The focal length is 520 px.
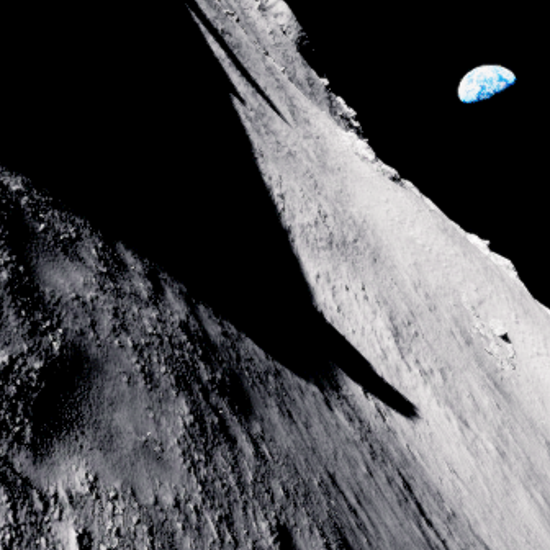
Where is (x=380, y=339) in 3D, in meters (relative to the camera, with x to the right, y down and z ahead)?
(7.01, 4.37, 37.50)

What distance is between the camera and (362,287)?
42767mm

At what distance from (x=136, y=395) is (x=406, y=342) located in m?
38.8

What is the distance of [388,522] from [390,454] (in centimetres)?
974

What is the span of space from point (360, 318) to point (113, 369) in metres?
34.0

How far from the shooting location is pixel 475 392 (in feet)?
149

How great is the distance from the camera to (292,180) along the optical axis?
156 feet

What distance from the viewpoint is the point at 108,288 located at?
17.6 feet

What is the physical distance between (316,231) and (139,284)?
37.3m

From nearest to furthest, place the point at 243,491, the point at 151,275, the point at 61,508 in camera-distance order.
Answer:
the point at 61,508
the point at 243,491
the point at 151,275

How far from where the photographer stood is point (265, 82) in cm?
7426

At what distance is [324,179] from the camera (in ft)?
212

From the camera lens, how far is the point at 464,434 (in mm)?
35566

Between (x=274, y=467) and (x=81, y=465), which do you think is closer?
(x=81, y=465)

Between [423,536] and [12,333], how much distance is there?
44.6 ft

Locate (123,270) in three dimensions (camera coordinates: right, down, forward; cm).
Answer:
(-186, -5, 621)

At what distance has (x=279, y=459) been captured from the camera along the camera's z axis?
6.88m

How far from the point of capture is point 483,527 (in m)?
24.6

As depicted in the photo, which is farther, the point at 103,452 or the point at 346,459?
the point at 346,459

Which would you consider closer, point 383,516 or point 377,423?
point 383,516

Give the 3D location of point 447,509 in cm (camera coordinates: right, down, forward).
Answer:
(651, 905, 2177)

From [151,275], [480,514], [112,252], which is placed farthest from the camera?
[480,514]

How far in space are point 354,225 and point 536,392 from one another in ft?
90.0
